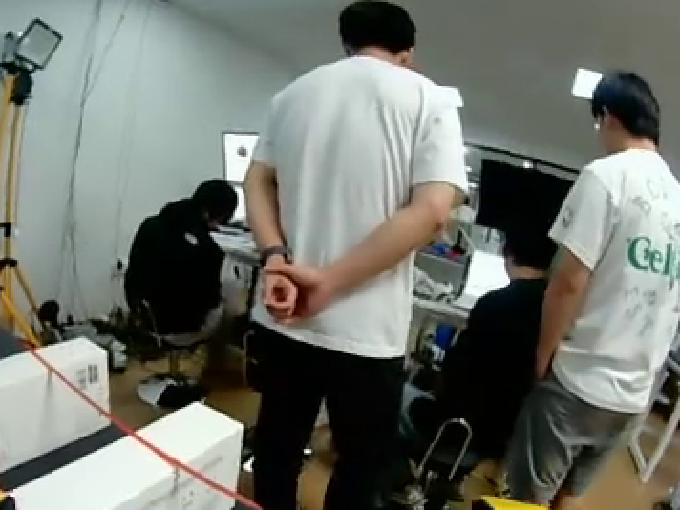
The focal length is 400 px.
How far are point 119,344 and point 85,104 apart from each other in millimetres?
1680

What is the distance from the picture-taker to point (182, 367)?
2.186 meters

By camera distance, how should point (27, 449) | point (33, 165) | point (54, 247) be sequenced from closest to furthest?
point (27, 449)
point (33, 165)
point (54, 247)

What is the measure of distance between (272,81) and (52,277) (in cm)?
301.1

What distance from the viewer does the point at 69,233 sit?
2.298m

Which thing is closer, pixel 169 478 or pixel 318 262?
pixel 169 478

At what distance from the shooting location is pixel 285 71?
13.909 ft

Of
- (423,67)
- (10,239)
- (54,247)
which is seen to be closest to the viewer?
(10,239)

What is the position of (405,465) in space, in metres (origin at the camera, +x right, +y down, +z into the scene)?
(0.270, 0.734, 1.303)

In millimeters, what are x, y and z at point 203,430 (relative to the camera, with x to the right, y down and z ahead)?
(-116, 153, 312)

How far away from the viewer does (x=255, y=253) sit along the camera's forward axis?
83.76 inches

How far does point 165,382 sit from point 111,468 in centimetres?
194.0

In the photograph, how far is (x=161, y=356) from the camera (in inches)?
89.40

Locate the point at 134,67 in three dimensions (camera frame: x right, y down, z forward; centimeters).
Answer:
(-142.0, -149.3, 252.8)

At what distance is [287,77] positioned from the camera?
168.86 inches

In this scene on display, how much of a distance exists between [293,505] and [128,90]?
2866 mm

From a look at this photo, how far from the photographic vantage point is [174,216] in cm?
163.0

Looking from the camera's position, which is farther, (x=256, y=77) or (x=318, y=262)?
(x=256, y=77)

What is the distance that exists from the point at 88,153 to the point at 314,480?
2486mm

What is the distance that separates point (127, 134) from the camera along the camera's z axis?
2.607 m

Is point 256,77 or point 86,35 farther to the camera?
point 256,77

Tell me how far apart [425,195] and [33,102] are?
244.1cm

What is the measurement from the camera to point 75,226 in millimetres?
2334
